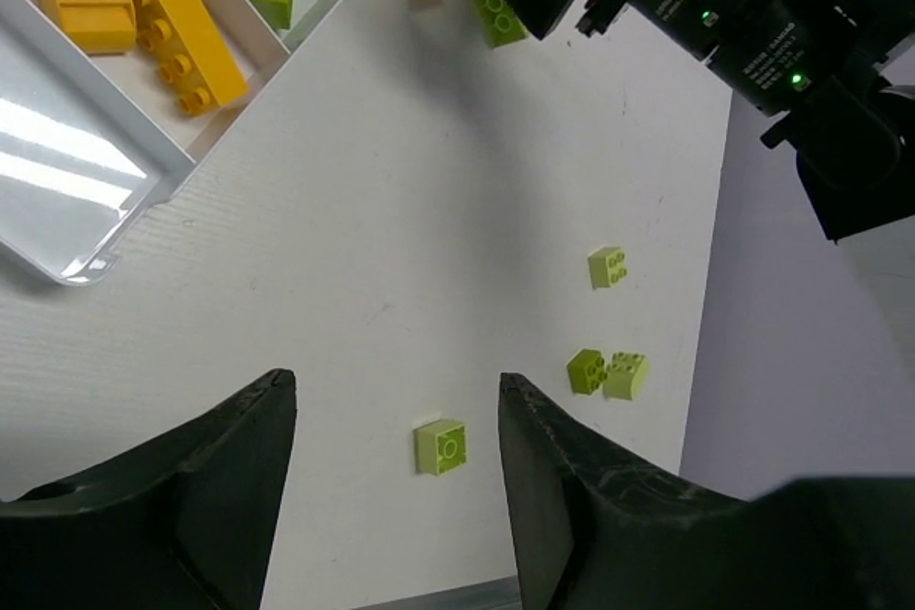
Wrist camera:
Input: Stretching a string straight from the camera to each, which of the orange lego at x=178, y=34 or the green brick at x=443, y=444 needs more string?
Output: The green brick
Input: In image pixels, stepping by dx = x of the orange lego at x=178, y=34 minus x of the green brick at x=443, y=444 moves you which way, left or right?
Output: Left
Input: To make the orange lego at x=178, y=34 bump the green brick at x=443, y=444 by a sideways shove, should the shove go leftward or rightward, as the camera sees it?
Output: Rightward
